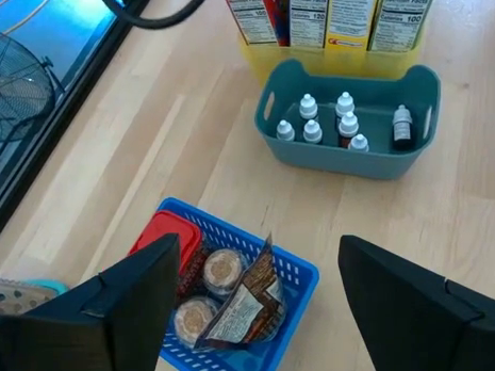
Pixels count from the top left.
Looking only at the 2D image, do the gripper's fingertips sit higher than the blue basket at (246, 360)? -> Yes.
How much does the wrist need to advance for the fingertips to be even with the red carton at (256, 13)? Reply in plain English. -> 0.288 m in the pointing direction.
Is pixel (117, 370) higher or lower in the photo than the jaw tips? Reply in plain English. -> Pixel (117, 370) is lower in the photo.
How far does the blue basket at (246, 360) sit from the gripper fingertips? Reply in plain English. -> 0.218 m from the fingertips.
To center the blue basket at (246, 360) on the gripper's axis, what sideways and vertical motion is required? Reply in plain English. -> You'd move 0.006 m to the right and 0.178 m down.
